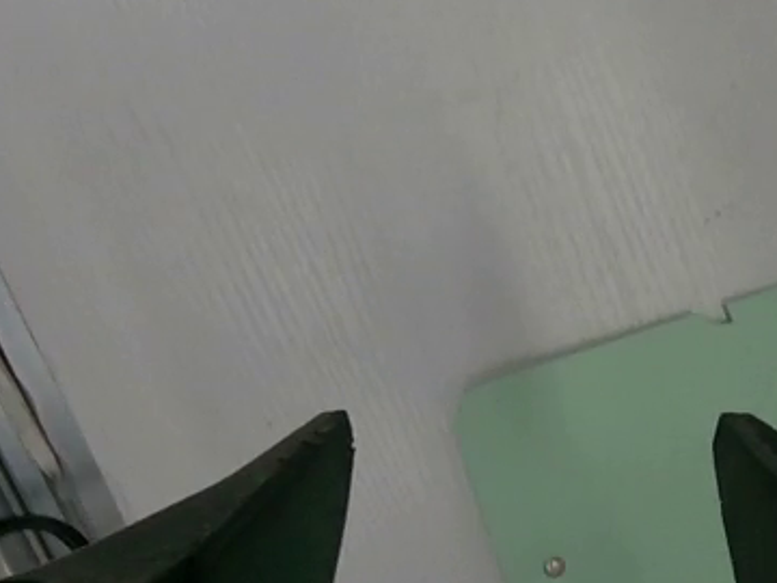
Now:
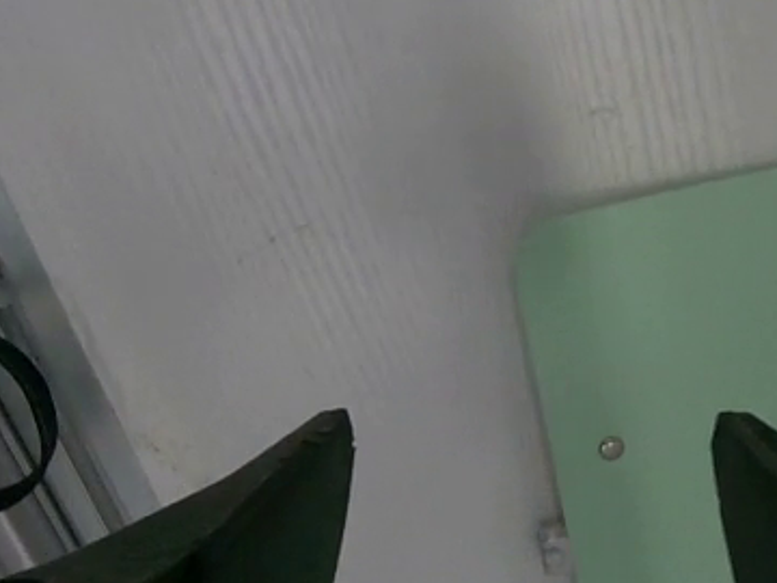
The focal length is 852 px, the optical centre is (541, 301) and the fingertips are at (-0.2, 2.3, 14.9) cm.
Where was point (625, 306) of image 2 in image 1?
[550, 448]
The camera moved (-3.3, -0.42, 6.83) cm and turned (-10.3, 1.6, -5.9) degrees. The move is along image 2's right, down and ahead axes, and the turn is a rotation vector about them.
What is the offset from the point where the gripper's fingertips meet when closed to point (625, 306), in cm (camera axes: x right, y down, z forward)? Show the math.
Same point in image 1: (550, 448)
Lens distortion: small
Without the rotation = (550, 448) rotated by (10.3, -1.6, 5.9) degrees = (519, 293)
Parallax in x = 519 - 625 = -106 px
Pixels from centre = 519 - 541 = -22 px
Depth = (focal length * move right - pixels from centre * move ahead) / parallax = (852 * (-3.3) - (-22) * 6.83) / (-106) = (-2811.6 - (-150.26)) / (-106) = -2661.34 / (-106) = 25.1 cm
Right of the camera = (x - centre x) * depth / focal length = (625 - 541) * 25.1 / 852 = 2.5 cm
Down from the camera = (y - centre y) * depth / focal length = (306 - 301) * 25.1 / 852 = 0.1 cm
Offset = (right, down, depth) - fingertips = (2.5, 0.1, 25.1) - (-0.2, 2.3, 14.9) = (2.7, -2.2, 10.2) cm
Would closing now pinch that exact spot? no
